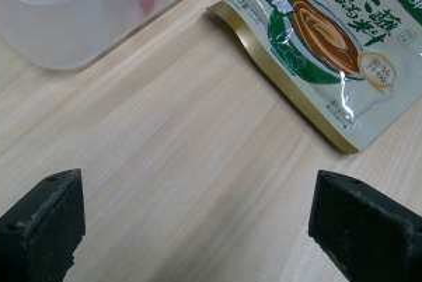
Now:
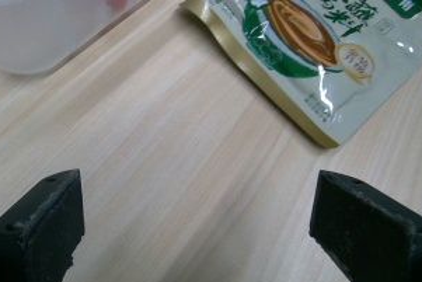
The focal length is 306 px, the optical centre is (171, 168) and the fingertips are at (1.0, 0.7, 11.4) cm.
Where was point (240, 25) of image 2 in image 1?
[265, 31]
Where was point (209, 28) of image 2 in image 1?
[236, 33]
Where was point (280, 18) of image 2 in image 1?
[305, 25]
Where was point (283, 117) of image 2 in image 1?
[305, 121]
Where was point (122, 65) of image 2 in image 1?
[150, 65]
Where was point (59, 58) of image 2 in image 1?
[92, 56]
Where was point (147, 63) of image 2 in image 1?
[175, 64]
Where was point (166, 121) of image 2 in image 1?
[191, 120]
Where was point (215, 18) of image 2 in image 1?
[241, 23]
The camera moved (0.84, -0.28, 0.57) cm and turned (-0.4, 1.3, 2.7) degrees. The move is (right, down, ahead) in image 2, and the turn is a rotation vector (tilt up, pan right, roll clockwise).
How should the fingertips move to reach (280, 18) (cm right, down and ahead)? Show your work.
Match in image 1: (305, 25)
Lens distortion: small
Without the rotation = (305, 25) rotated by (0.4, -1.3, -2.7) degrees = (290, 18)
Parallax in x = 290 - 280 = 10 px
Pixels from centre = 290 - 171 = 119 px
Depth = (focal length * move right - pixels from centre * move ahead) / parallax = (306 * 0.84 - 119 * 0.57) / 10 = (257.04 - 67.83) / 10 = 189.21 / 10 = 18.9 cm
Right of the camera: about 6.8 cm
Down from the camera: about -9.4 cm
From the fingertips = (right, down, depth) - fingertips = (6.8, -9.4, 18.9) - (1.0, 0.7, 11.4) = (5.8, -10.1, 7.5) cm
Between the fingers? no
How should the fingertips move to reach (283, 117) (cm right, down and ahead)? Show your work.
Match in image 1: (305, 121)
Lens distortion: small, but there's too little parallax to triangulate reliably
Estimated depth: about 17.0 cm
Right of the camera = (x - centre x) * depth / focal length = (283 - 171) * 17.0 / 306 = 6.2 cm
Down from the camera = (y - centre y) * depth / focal length = (117 - 168) * 17.0 / 306 = -2.8 cm
From the fingertips = (right, down, depth) - fingertips = (6.2, -2.8, 17.0) - (1.0, 0.7, 11.4) = (5.2, -3.5, 5.6) cm
Between the fingers? no
